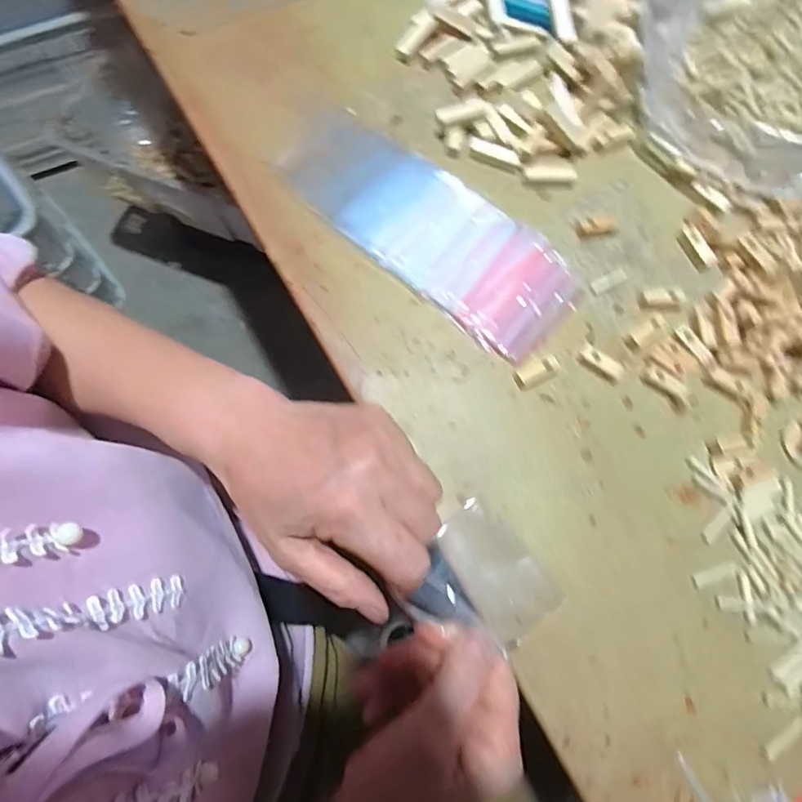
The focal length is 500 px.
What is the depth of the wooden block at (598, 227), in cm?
38.5
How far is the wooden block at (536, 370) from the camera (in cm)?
34.8
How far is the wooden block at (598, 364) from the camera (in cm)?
35.2
